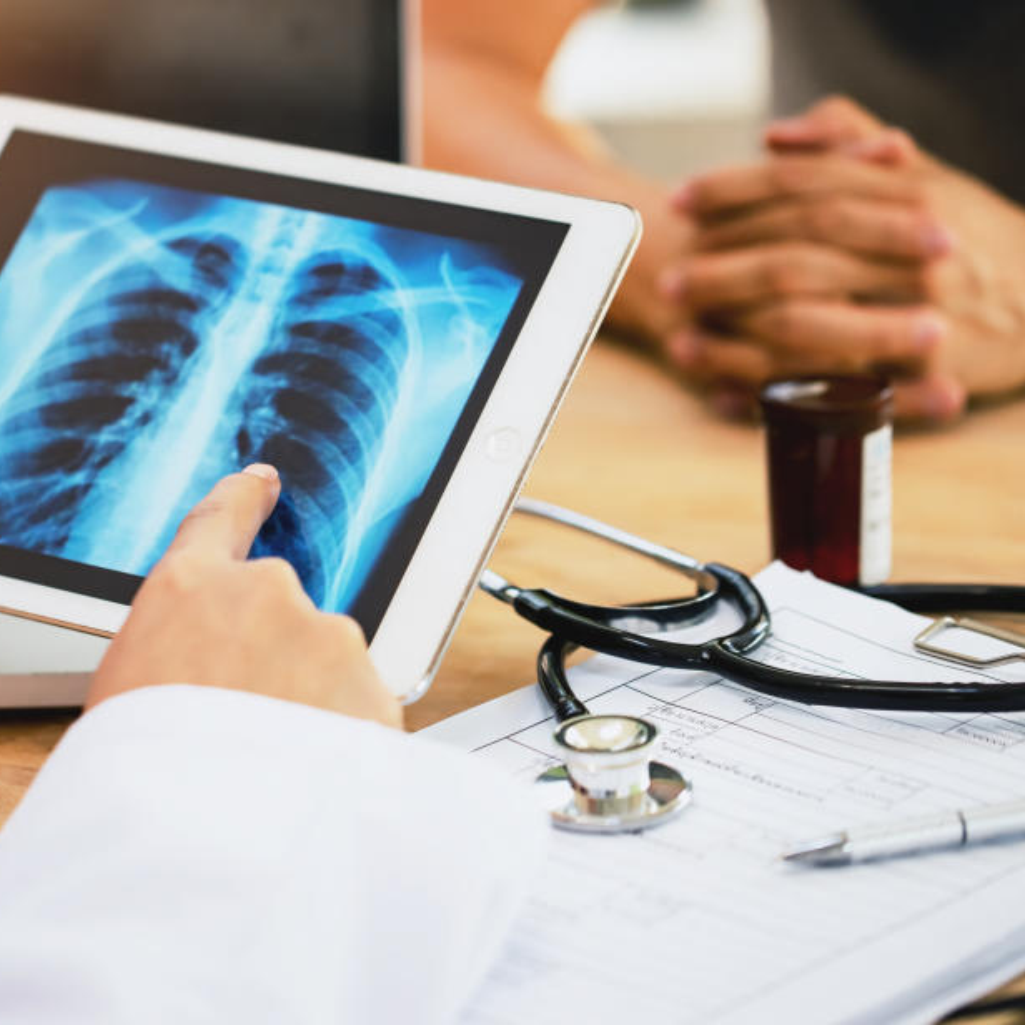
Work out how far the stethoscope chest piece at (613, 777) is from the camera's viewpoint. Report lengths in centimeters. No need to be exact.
57 cm
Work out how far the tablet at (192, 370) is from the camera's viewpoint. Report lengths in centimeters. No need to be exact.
68 cm
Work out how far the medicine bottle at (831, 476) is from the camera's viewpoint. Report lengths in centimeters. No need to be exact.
74 cm
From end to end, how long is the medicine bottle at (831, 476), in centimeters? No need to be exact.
7 cm
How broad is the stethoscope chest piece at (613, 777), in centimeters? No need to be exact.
4 cm
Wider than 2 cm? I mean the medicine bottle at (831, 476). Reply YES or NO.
YES
